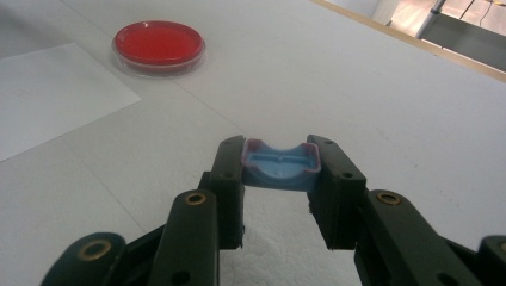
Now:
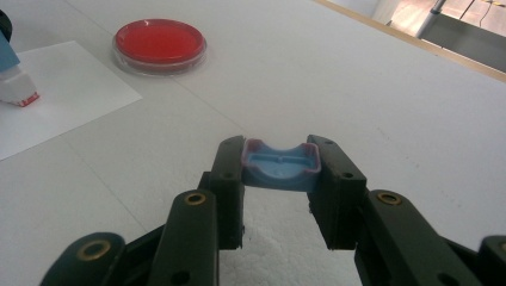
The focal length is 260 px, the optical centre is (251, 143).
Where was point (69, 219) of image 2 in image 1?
[68, 220]
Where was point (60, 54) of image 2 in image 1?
[60, 56]
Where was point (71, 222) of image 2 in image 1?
[70, 223]
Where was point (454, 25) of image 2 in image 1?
[454, 25]
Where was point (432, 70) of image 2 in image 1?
[431, 70]
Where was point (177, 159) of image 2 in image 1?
[175, 159]
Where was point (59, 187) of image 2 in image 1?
[58, 188]
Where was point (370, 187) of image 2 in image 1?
[370, 187]
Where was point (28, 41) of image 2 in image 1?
[28, 43]
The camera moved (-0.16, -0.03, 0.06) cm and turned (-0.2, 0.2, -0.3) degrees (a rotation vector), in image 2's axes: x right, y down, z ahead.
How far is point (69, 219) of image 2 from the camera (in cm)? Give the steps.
In image 1: (68, 220)
Lens distortion: small
With the camera's turn undone = (68, 220) rotated by (0.2, -0.2, 0.3) degrees = (66, 218)
Disparity in x = 66 - 69 = -3 px, too small to triangulate
Estimated depth: about 12.8 cm
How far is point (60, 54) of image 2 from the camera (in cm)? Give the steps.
In image 1: (60, 56)
Lens distortion: small
With the camera's turn undone = (60, 56) rotated by (0.2, -0.2, 0.3) degrees = (59, 54)
Disparity in x = 59 - 60 = -1 px, too small to triangulate
Estimated depth: about 21.6 cm
